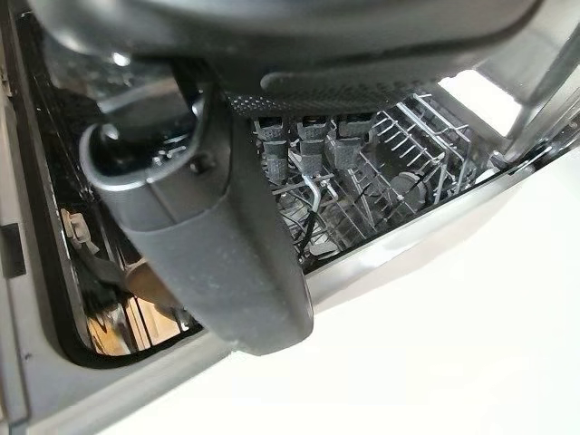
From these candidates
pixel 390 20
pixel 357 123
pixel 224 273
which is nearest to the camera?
pixel 390 20

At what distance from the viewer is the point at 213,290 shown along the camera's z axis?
2.65 inches

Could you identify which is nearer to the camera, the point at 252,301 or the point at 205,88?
the point at 205,88

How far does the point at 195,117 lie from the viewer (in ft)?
0.16

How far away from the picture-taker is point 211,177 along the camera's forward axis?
0.168 ft

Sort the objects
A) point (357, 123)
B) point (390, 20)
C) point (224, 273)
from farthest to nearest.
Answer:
point (357, 123)
point (224, 273)
point (390, 20)

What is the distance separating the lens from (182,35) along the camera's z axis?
4.2 cm

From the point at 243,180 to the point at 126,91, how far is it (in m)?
0.03

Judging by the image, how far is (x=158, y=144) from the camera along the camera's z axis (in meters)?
0.05

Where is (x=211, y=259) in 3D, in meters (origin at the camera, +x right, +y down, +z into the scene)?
(-0.017, 0.007, 0.061)

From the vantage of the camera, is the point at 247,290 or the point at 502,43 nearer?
the point at 502,43

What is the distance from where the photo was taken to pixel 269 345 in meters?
0.09

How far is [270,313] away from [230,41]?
0.06 meters

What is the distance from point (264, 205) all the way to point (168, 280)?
0.096 ft

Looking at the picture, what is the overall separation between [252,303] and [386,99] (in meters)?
0.06

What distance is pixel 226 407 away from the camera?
0.10 meters

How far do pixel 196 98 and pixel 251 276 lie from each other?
0.04 meters

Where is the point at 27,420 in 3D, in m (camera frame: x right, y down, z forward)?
(-0.082, 0.061, 0.083)

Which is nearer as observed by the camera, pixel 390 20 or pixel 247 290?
pixel 390 20

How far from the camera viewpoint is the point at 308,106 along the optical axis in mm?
70

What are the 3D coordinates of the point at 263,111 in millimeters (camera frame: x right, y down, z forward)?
(-7, -30, 70)

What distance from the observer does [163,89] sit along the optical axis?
46mm
